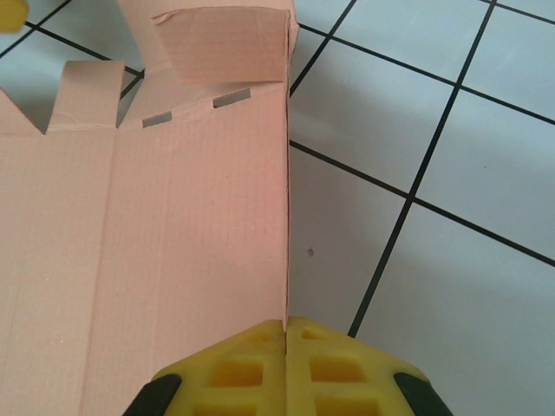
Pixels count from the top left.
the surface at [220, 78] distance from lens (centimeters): 16.2
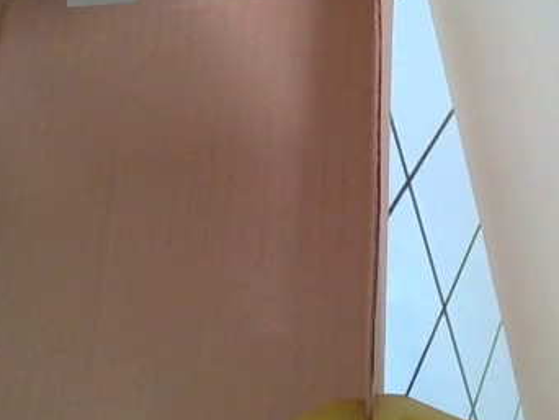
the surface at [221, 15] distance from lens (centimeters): 16.7
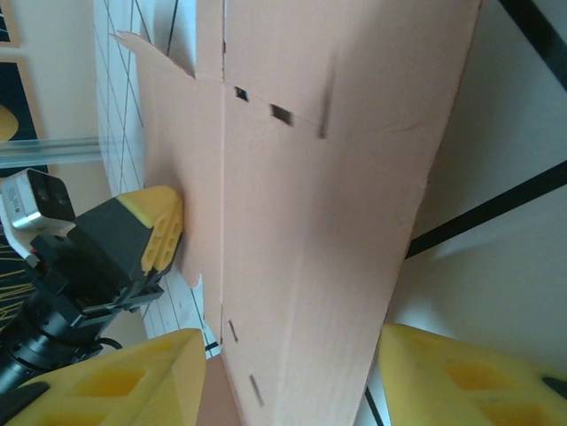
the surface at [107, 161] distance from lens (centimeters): 68.1
